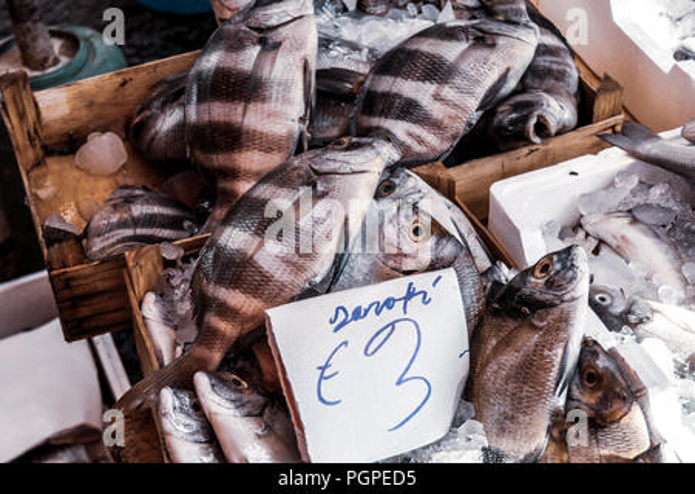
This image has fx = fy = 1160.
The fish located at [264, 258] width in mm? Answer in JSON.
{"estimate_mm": 98}
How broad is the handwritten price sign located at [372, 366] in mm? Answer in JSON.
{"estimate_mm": 151}
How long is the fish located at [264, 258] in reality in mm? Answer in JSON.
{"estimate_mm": 294}
